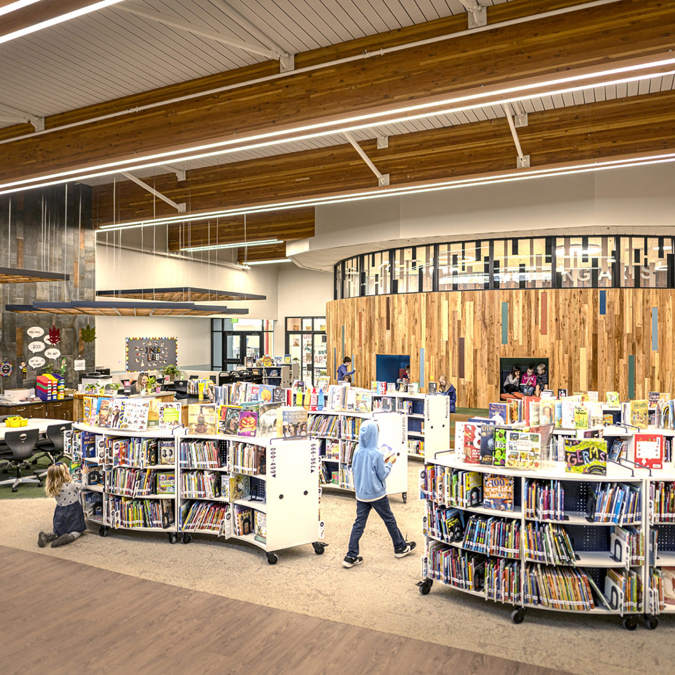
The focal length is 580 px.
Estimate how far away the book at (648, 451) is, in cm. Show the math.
Endpoints: (649, 434), (649, 468)
Physical size: about 29.8 cm
Size in the image = 468 - 434 = 34 px
Distance from the camera = focal length * physical size / size in the image = 580 * 29.8 / 34 = 508.4 cm
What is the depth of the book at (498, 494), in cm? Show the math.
Endpoints: (498, 474), (499, 510)
Physical size: about 30.6 cm
Size in the image = sqrt((499 - 498)^2 + (510 - 474)^2) = 36 px
Distance from the camera = focal length * physical size / size in the image = 580 * 30.6 / 36 = 493.0 cm
